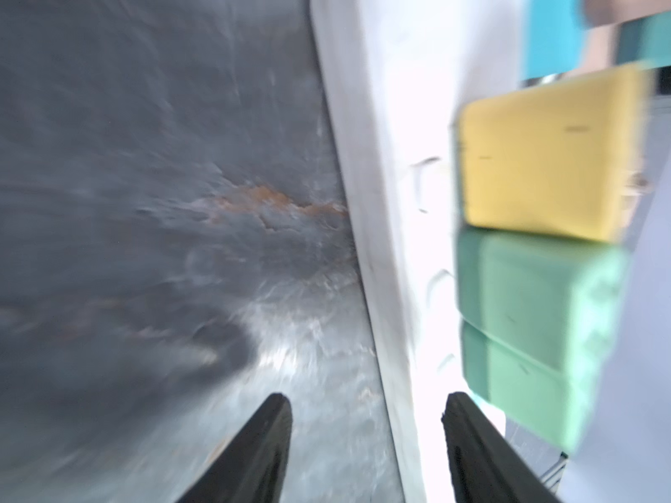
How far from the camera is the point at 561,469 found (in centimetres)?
51.2

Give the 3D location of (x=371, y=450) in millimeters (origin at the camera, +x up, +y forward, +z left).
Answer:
(-107, 161, -22)

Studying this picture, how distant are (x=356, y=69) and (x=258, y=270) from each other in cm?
6.7

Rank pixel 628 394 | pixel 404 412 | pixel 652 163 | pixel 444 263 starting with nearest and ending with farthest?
pixel 444 263
pixel 404 412
pixel 652 163
pixel 628 394

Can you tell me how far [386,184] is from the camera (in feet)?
0.288

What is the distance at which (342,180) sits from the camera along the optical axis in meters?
0.110

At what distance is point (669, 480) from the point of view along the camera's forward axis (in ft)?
1.372

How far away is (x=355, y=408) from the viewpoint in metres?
0.145

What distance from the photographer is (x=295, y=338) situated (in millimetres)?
116

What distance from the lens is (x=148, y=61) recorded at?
74 mm

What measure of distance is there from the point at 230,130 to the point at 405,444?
0.165 metres

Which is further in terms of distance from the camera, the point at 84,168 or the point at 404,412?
the point at 404,412

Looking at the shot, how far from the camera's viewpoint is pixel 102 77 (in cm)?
7.1

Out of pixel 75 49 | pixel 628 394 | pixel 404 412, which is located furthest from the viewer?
pixel 628 394

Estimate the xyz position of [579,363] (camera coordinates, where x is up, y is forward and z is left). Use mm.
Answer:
(-34, 84, -79)

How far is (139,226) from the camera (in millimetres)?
81

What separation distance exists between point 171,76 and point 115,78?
0.039 ft

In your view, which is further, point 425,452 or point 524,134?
point 425,452

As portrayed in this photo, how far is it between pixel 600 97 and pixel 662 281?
2.131 feet

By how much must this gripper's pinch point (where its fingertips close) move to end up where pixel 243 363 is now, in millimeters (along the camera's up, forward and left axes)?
(11, 11, 43)

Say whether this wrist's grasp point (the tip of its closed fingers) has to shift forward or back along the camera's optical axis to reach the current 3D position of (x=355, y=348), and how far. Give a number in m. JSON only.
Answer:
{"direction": "forward", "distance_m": 0.039}

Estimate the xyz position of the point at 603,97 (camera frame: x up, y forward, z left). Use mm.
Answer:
(35, 62, -65)

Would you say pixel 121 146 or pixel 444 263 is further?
pixel 444 263

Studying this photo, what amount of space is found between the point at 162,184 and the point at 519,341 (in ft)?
0.401

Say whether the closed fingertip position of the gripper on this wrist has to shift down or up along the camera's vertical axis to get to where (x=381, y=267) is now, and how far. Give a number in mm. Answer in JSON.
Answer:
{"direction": "up", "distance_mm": 44}

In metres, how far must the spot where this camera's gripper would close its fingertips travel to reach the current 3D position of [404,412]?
0.057

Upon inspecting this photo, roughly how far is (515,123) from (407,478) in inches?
7.49
